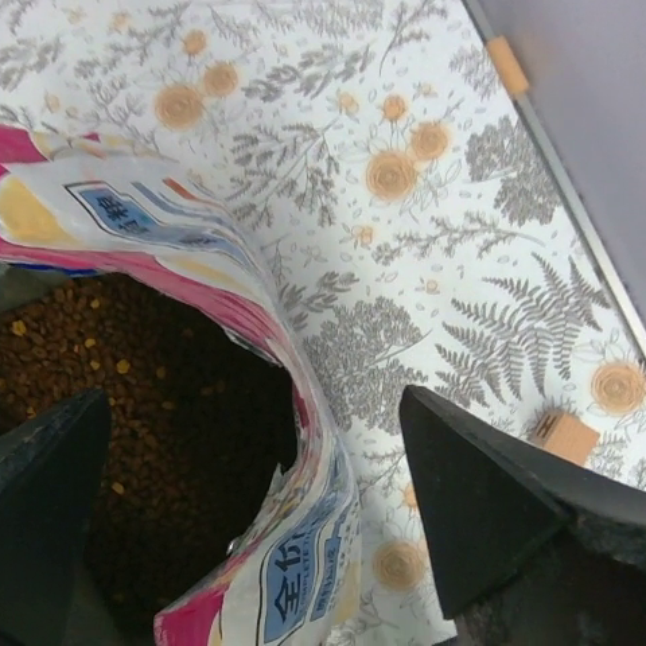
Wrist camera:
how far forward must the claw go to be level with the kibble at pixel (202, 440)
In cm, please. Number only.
8.2
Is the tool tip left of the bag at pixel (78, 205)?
nope
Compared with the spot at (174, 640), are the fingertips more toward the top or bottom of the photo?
top
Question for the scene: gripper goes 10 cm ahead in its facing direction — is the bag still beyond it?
nope
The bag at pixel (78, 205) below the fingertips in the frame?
nope
